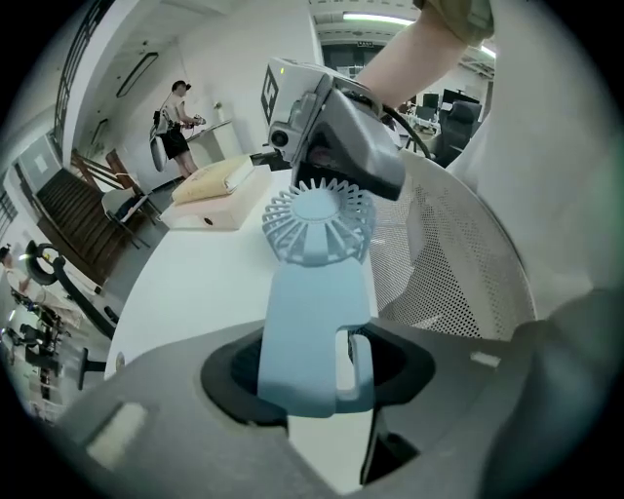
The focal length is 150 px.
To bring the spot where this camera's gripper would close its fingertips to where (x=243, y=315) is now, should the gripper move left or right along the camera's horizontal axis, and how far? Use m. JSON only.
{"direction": "left", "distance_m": 0.117}

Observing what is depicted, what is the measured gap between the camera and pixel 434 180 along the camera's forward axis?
16.8 centimetres

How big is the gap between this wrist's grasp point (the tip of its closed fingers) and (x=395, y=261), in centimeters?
15.2

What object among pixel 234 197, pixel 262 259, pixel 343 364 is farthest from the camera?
pixel 234 197

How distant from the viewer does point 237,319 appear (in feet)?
0.647

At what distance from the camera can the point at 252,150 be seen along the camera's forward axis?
2163 mm

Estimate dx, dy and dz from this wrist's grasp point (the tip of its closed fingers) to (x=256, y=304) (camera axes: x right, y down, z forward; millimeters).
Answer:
(-97, 40, 99)

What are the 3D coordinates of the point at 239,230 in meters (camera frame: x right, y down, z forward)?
(-0.172, -0.033, 0.314)

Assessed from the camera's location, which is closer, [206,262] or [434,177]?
[434,177]

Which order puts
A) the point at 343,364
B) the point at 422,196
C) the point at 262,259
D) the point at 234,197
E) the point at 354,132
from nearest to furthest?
1. the point at 354,132
2. the point at 343,364
3. the point at 422,196
4. the point at 262,259
5. the point at 234,197

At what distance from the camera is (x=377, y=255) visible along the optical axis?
0.736 ft

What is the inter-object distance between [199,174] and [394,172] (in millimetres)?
516

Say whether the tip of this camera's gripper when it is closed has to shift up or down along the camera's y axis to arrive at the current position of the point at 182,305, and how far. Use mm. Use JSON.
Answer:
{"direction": "down", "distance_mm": 65}

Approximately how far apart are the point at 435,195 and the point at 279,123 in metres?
0.219

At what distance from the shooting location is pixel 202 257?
282mm

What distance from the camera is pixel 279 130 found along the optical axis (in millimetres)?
121

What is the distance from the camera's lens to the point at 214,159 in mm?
2067

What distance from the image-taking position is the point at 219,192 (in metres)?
0.307

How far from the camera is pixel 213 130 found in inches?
58.84

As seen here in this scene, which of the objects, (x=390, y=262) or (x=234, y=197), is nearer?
(x=390, y=262)

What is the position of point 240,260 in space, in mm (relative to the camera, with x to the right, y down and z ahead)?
(-142, 31, 263)

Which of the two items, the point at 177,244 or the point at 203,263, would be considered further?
the point at 177,244

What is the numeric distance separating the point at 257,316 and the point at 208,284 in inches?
5.14

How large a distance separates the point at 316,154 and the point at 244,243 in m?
0.230

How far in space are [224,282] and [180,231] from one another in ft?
0.959

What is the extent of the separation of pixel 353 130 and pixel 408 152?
0.248 meters

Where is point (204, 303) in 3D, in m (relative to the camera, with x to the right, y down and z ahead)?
(-0.197, 0.106, 0.216)
